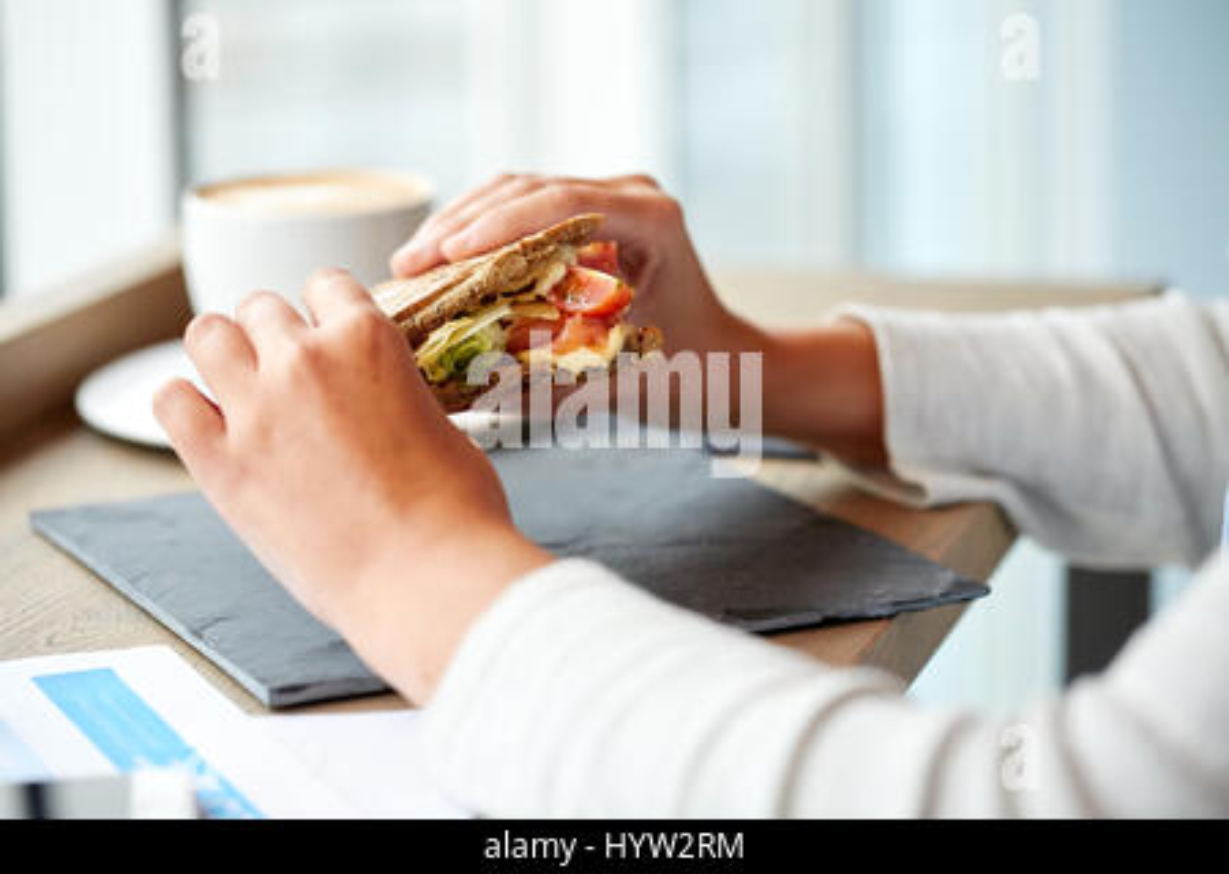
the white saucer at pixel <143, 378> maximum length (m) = 0.17
